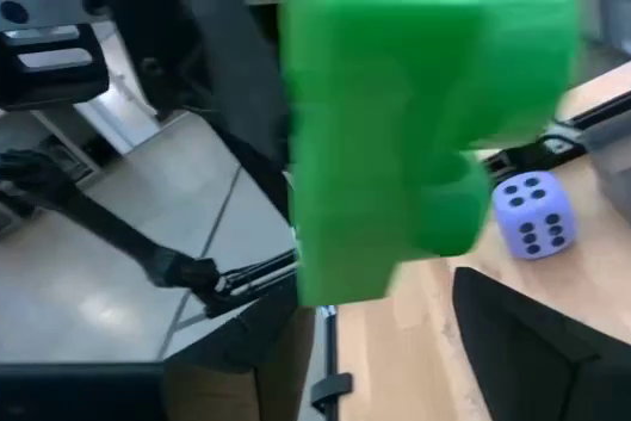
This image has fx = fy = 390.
please estimate depth for the purple die
About 43.7 centimeters

From this photo, how wide is the purple die?
About 8.0 centimeters

